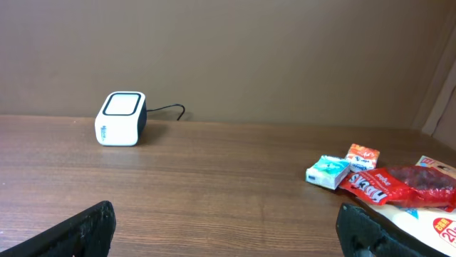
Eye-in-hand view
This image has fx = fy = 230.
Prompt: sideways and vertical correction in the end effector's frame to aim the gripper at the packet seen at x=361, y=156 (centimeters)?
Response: 26.5 cm right; 16.8 cm down

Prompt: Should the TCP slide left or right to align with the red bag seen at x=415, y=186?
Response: right

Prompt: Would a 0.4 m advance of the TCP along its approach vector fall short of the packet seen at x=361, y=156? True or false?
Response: false

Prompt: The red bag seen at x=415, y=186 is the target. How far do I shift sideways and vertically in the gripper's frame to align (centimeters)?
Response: 26.4 cm right; 13.6 cm down

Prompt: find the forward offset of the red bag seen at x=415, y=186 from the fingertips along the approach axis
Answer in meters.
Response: 0.187 m

